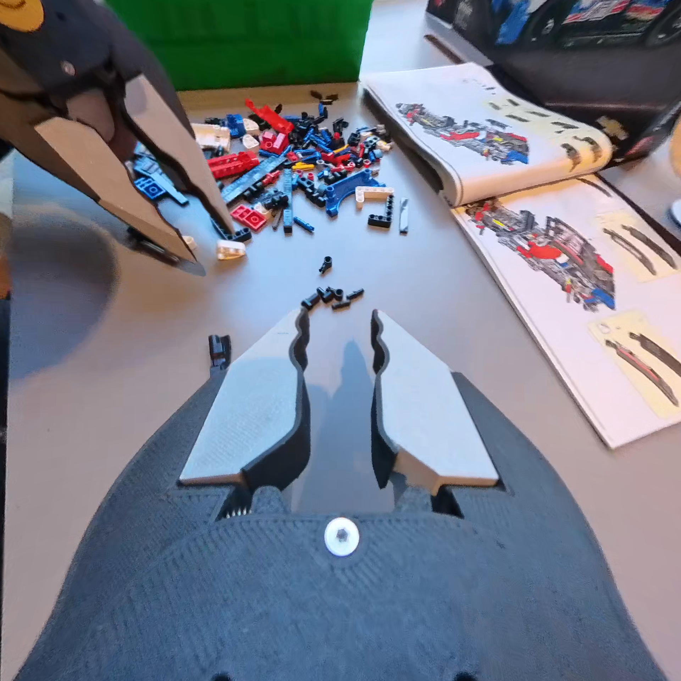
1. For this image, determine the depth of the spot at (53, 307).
about 23 centimeters
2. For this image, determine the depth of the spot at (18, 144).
about 15 centimeters
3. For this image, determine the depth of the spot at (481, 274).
about 26 centimeters
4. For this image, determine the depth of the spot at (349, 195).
about 30 centimeters
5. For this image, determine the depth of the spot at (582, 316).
about 24 centimeters
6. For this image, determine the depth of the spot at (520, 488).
about 6 centimeters
